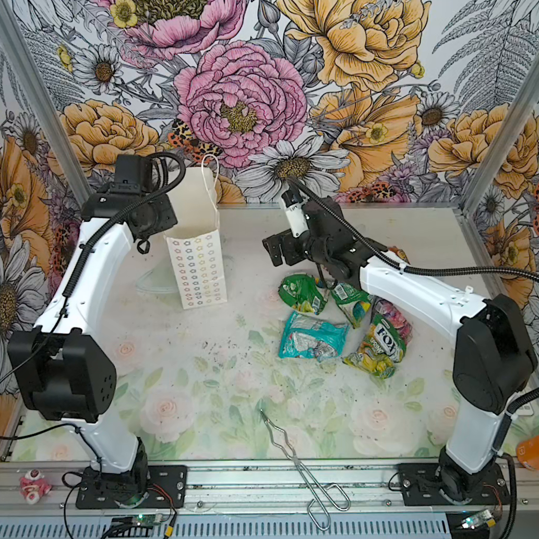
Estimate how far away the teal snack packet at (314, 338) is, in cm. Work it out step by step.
Endpoints: (309, 358), (319, 317)
Physical size ≈ 9.8 cm
Apparent size = √((319 − 309)² + (358 − 317)²) = 42 px
Focal length ≈ 400 px
Distance = focal length × physical size ÷ apparent size = 400 × 9.8 ÷ 42 = 93.3 cm
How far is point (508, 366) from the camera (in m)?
0.506
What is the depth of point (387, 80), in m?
0.969
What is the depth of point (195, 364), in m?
0.914
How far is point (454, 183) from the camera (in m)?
1.224
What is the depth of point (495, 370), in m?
0.484
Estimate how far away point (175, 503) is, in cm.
73.4
